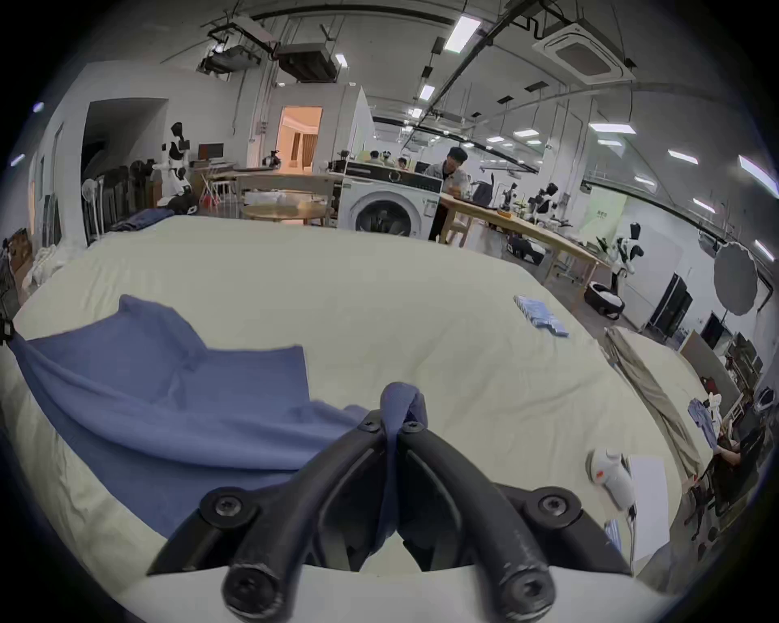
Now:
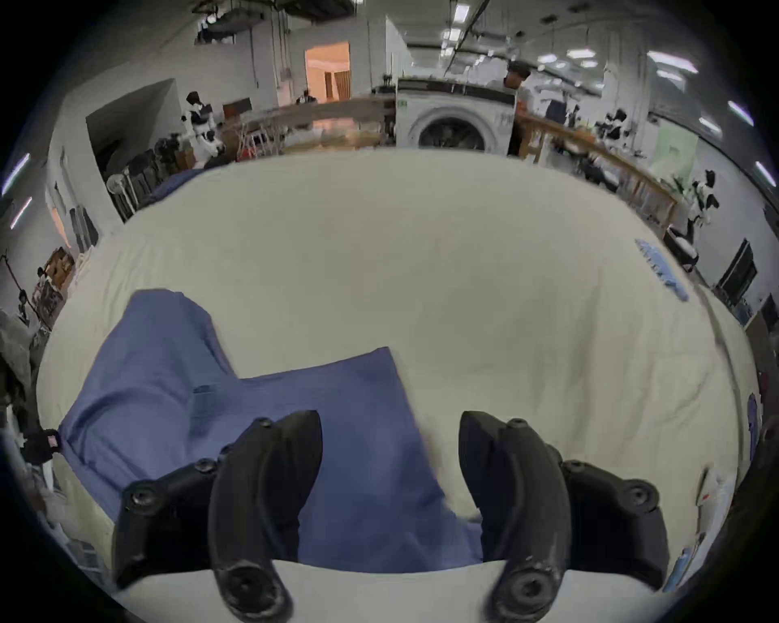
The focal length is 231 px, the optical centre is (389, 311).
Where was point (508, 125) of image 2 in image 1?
[432, 209]
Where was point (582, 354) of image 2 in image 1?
[422, 361]
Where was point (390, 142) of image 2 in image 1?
[334, 216]
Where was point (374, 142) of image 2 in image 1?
[321, 214]
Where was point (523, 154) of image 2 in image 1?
[445, 231]
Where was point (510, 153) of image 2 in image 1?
[432, 232]
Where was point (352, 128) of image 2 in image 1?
[305, 198]
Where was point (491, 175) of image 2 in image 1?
[397, 253]
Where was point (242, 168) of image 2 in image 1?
[209, 220]
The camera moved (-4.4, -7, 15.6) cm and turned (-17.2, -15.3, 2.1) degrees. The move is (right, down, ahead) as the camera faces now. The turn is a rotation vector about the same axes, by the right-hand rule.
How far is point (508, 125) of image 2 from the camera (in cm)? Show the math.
In image 1: (432, 209)
Lens distortion: too large to triangulate
Estimated depth ≈ 78.4 cm
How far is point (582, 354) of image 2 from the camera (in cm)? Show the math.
In image 1: (422, 361)
Lens distortion: too large to triangulate
Estimated depth ≈ 16.9 cm
